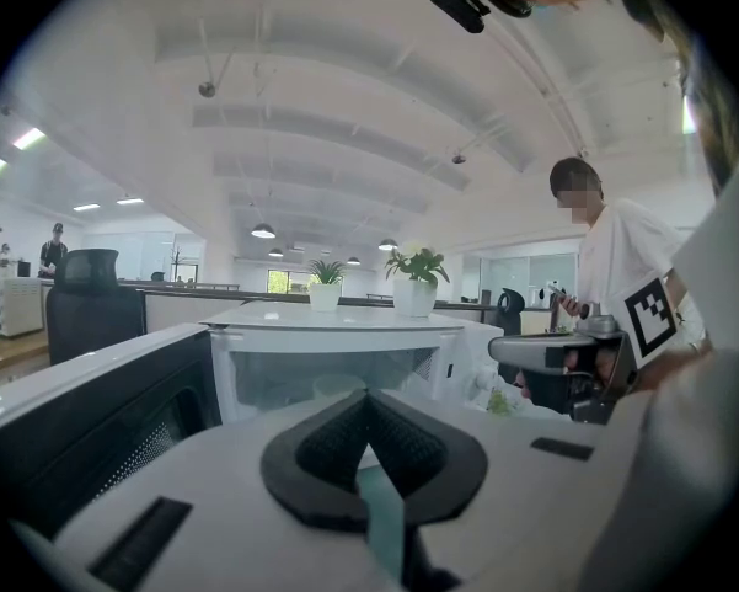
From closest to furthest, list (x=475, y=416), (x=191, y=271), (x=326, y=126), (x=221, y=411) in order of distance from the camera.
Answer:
(x=475, y=416), (x=221, y=411), (x=326, y=126), (x=191, y=271)

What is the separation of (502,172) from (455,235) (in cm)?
175.8

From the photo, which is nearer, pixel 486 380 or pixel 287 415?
pixel 287 415

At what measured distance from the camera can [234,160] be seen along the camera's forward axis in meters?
2.54

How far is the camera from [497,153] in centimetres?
223.2

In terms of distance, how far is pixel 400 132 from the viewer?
238.6cm

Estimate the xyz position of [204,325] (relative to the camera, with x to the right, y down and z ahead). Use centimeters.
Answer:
(-15.8, 2.9, 14.1)

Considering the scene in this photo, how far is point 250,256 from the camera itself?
4361 mm

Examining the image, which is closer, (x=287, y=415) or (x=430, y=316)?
(x=287, y=415)

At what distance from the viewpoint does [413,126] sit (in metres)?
2.23

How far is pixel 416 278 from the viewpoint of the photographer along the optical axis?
33.1 cm

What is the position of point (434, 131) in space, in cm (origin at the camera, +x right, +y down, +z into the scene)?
(104.7, -258.5, 225.1)

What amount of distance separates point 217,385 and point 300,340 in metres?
0.10

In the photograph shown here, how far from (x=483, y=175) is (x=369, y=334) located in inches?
168.15

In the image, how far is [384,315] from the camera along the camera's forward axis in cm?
33.5

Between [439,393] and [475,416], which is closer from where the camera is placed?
[475,416]

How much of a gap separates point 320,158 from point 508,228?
3989mm

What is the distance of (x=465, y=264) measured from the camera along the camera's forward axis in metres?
4.59

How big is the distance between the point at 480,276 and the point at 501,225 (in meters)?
1.55

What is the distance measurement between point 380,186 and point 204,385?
4.29 meters

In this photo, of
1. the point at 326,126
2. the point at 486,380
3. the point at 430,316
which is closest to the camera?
the point at 486,380

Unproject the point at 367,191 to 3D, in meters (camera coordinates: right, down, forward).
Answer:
(-0.043, -2.315, 3.765)

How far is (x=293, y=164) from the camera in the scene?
115.50 inches
